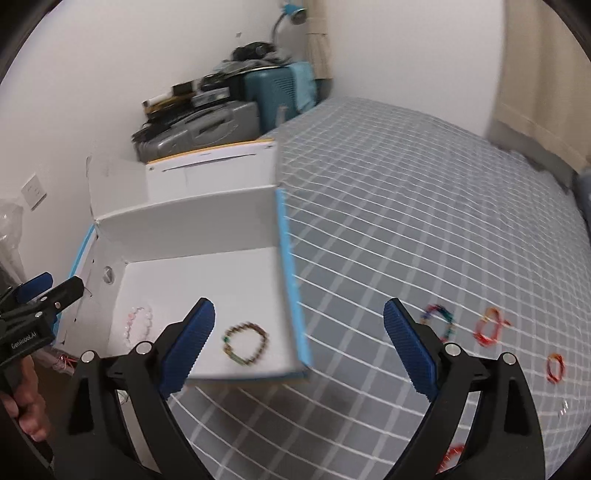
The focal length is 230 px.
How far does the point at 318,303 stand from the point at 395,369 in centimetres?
14.4

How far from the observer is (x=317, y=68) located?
86.1 cm

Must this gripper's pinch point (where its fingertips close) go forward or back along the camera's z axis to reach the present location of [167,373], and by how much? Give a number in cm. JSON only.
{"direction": "back", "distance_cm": 7.0}

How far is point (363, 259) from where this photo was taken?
1.237 ft

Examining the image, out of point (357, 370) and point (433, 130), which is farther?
point (433, 130)

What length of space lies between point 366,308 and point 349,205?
24.7cm

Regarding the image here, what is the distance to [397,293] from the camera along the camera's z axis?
32.4 cm

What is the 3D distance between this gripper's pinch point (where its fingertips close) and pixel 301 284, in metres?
0.215

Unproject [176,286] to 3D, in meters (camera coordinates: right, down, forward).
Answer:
(-0.211, 0.076, 0.334)

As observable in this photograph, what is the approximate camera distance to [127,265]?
0.359 metres

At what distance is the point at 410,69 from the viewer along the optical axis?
75.2 centimetres

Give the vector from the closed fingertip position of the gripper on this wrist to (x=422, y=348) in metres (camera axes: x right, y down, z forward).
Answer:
(0.044, 0.004, -0.059)

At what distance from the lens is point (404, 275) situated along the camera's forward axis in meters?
0.349

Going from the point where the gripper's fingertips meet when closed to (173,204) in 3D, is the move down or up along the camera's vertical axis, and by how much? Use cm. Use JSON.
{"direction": "up", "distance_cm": 9.0}

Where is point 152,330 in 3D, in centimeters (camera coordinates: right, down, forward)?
(-23.2, 13.9, 27.8)

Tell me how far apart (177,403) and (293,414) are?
15.5 centimetres

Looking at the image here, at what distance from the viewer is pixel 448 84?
2.271ft

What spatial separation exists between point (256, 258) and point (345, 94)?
1091mm

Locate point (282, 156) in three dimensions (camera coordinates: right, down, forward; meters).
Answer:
(-0.060, -0.253, 0.652)

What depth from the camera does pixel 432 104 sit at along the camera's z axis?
0.811 m

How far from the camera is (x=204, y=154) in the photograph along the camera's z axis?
486 millimetres

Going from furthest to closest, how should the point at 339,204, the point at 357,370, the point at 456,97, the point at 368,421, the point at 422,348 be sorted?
the point at 456,97
the point at 339,204
the point at 357,370
the point at 368,421
the point at 422,348

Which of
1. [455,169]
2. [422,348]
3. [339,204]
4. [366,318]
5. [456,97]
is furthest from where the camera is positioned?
[456,97]

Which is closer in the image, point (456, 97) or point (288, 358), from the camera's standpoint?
point (288, 358)

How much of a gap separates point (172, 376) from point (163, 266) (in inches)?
14.33

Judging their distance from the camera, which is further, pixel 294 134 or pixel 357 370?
pixel 294 134

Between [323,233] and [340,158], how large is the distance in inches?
13.17
